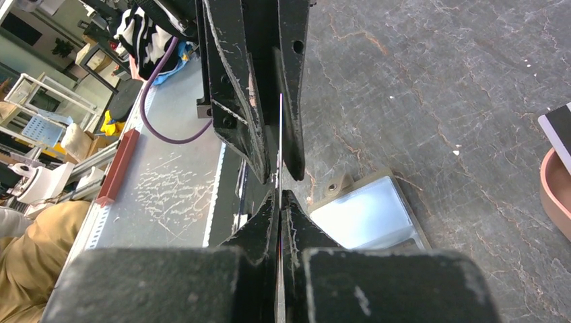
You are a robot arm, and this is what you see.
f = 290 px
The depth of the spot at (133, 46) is 83.5 centimetres.
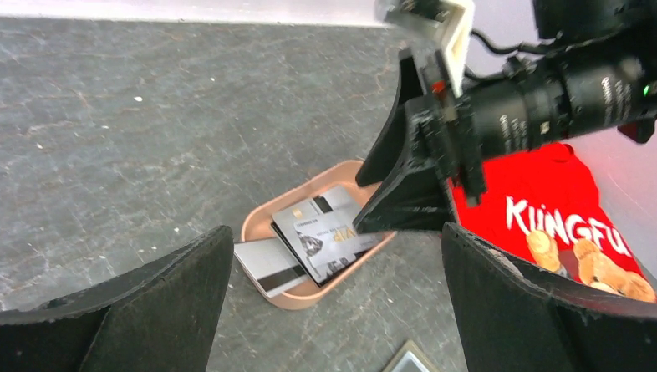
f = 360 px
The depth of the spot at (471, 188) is 23.6 centimetres.
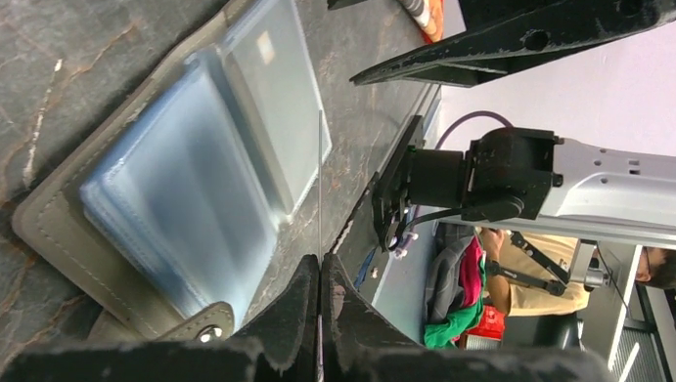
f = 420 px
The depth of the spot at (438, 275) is 76.8 centimetres.
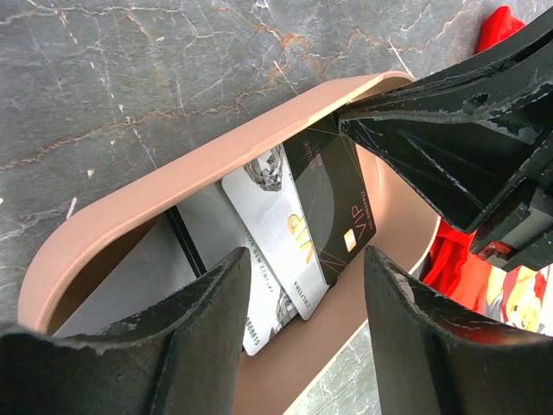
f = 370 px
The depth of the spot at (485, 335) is 6.2 centimetres.
